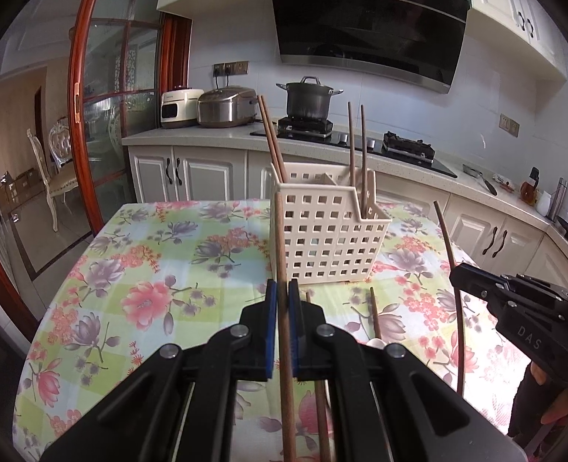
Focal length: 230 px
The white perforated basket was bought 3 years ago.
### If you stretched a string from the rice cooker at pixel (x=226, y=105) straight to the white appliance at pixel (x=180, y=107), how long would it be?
296 mm

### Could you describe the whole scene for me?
A table with a floral cloth stands in a kitchen, with a white perforated basket and several long brown sticks on and around it. Behind it are pale cabinets, a counter with cooking appliances, a gas stove with a dark pot and a black range hood. Black mechanical grippers come in from the bottom and right, and an open doorway on the left shows chairs in another room.

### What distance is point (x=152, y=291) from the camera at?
269 mm

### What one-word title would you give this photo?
Kitchen

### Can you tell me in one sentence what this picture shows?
Black gripper arms reach over a flower-patterned table holding a white perforated basket and long wooden sticks, with a kitchen behind.

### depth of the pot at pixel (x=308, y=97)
819 mm

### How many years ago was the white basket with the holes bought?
It was bought 3 years ago.

